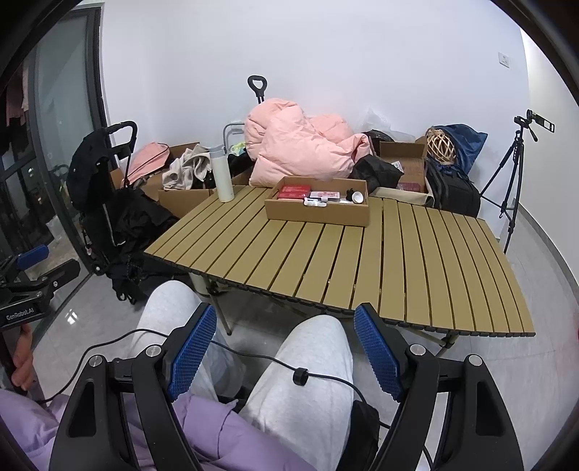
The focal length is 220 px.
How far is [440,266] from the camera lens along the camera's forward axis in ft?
1.539

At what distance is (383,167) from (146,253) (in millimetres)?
884

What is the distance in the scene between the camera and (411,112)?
0.917 meters

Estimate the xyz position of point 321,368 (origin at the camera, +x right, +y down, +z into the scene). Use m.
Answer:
(0.052, 0.180, 0.290)

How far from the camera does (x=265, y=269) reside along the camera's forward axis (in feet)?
1.713

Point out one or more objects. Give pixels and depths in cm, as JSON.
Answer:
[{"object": "slatted table", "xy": [362, 261], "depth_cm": 51.6}, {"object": "shallow cardboard box", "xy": [318, 213], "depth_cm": 63.8}, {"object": "pink duvet", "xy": [297, 145], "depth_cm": 78.3}, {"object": "white bottle", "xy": [222, 173], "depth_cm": 76.9}, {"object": "red packet", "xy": [294, 191], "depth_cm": 76.4}]

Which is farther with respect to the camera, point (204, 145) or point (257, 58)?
point (204, 145)

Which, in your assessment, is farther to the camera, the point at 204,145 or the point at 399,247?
the point at 204,145

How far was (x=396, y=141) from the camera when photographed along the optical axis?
0.945 m

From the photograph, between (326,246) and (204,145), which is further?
(204,145)

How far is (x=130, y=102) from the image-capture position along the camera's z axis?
121.3 centimetres

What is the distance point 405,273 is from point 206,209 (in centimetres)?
70.8

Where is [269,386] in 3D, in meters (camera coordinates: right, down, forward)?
(-0.025, 0.205, 0.280)

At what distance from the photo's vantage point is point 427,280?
1.445ft

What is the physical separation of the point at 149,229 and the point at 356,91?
1.290 meters

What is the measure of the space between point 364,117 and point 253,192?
0.771 meters

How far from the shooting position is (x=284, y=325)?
0.930m

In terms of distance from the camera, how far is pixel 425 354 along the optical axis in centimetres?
6.9
